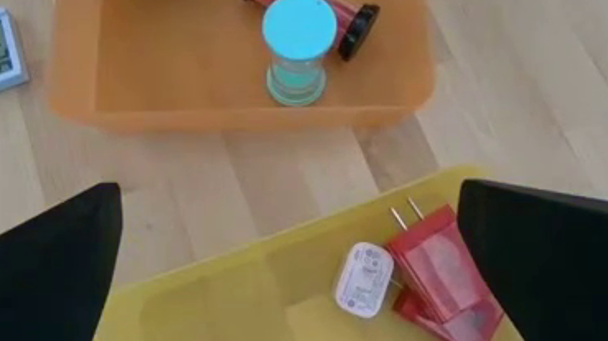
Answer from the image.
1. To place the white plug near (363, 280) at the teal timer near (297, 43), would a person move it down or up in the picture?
up
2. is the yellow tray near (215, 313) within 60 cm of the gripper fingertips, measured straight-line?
yes
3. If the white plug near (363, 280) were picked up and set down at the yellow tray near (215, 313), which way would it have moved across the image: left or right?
left
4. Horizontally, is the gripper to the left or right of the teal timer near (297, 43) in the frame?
left
